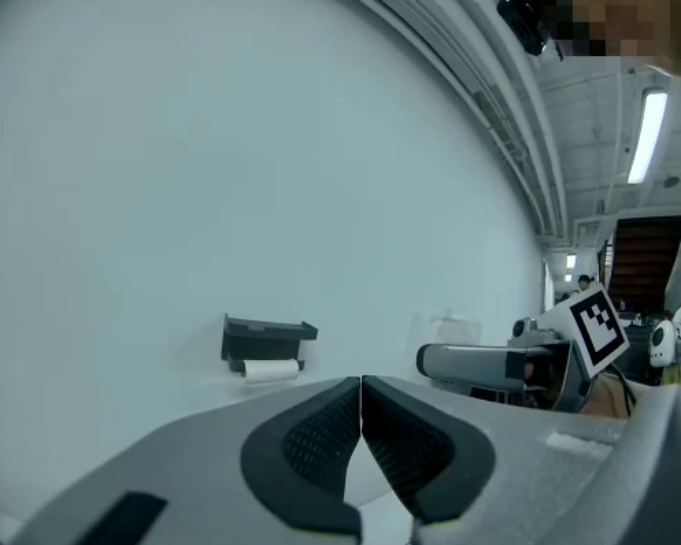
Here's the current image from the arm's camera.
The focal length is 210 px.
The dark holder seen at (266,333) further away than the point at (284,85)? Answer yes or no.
No.
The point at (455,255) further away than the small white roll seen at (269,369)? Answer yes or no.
Yes.
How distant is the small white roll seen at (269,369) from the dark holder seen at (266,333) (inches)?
About 2.7 inches.
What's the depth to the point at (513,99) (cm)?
About 83.9 centimeters.
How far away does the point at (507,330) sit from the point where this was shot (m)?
About 1.461 meters.
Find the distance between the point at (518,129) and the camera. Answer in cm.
About 113.0 centimeters.
